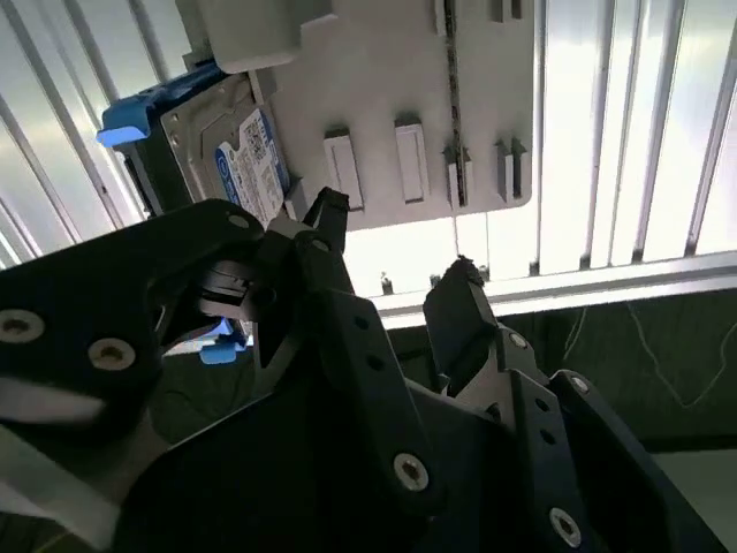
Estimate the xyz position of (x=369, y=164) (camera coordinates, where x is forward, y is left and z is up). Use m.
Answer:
(0.315, -0.002, 0.076)

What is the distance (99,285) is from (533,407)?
3.18 inches

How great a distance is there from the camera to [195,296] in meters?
0.098

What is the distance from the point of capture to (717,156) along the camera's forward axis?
31.3 cm

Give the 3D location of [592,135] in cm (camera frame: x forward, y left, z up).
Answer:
(31.0, -15.4, 9.5)

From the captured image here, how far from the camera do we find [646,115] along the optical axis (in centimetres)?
30.1

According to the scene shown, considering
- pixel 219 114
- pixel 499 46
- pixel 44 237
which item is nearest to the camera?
pixel 219 114

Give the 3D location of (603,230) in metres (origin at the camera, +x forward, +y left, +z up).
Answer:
(0.347, -0.182, 0.033)

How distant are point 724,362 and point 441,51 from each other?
1699mm

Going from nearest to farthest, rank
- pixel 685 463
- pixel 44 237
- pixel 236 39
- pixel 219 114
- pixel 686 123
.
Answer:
pixel 236 39 < pixel 219 114 < pixel 686 123 < pixel 44 237 < pixel 685 463

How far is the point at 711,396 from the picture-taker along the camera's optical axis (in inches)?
61.30

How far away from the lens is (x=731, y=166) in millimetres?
317

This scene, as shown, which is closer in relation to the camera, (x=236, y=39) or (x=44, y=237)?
(x=236, y=39)

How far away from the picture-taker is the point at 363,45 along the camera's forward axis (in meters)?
0.276

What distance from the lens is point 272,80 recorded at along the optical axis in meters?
0.282

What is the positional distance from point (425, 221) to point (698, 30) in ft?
0.668

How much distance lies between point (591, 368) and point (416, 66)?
1.482 metres

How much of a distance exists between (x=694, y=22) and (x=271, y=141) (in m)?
0.266

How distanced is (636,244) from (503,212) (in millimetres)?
110

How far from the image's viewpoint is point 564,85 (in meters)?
0.293

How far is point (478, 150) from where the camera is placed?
30.9 cm

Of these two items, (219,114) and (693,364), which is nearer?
(219,114)

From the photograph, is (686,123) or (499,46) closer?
(499,46)
